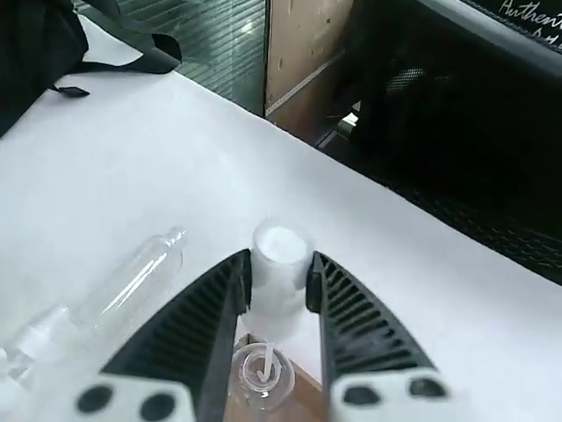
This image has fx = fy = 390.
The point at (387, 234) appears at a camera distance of 0.406 m.
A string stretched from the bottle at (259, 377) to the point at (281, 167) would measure 0.264 m.
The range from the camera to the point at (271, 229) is 0.144 m.
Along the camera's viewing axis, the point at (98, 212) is 0.383 m out.
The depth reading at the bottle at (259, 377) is 0.223 m.
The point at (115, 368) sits 0.083 m from the camera.
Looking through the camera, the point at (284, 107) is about 1.239 m away.
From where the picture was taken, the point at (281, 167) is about 0.445 m away.
